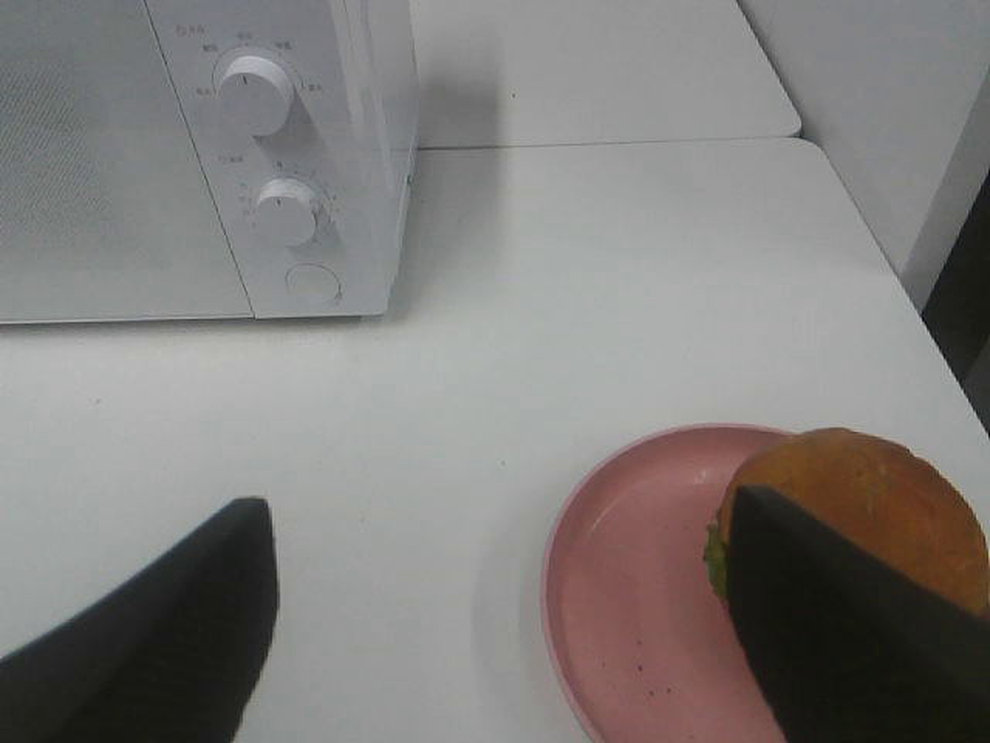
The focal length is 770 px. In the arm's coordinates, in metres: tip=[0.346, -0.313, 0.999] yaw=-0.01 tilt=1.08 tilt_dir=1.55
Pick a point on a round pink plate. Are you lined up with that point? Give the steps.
Round pink plate: pixel (634, 604)
Spot straight below the gripper: below the picture
Gap right in the picture ≈ 0.079 m
Gap up in the picture ≈ 0.097 m
Picture right, in the arm's axes = (cos(yaw), sin(yaw)) = (cos(-0.01), sin(-0.01)) = (1.000, -0.010)
Picture up, in the arm's axes = (-sin(yaw), cos(yaw)) = (0.010, 1.000)
Move = gap right × picture right + gap up × picture up = 0.079 × (1.000, -0.010) + 0.097 × (0.010, 1.000) = (0.080, 0.096) m
Goal = tip + move = (0.346, -0.313) + (0.080, 0.096) = (0.426, -0.217) m
Length of the move = √(0.080² + 0.096²) = 0.125 m
Lined up (within 0.02 m)? 0.125 ≥ 0.02, so no
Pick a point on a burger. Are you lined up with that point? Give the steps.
Burger: pixel (868, 503)
Spot straight below the gripper: below the picture
Gap right in the picture ≈ 0.147 m
Gap up in the picture ≈ 0.090 m
Picture right, in the arm's axes = (cos(yaw), sin(yaw)) = (cos(-0.01), sin(-0.01)) = (1.000, -0.010)
Picture up, in the arm's axes = (-sin(yaw), cos(yaw)) = (0.010, 1.000)
Move = gap right × picture right + gap up × picture up = 0.147 × (1.000, -0.010) + 0.090 × (0.010, 1.000) = (0.148, 0.089) m
Goal = tip + move = (0.346, -0.313) + (0.148, 0.089) = (0.494, -0.224) m
Length of the move = √(0.148² + 0.089²) = 0.173 m
Lined up (within 0.02 m)? 0.173 ≥ 0.02, so no
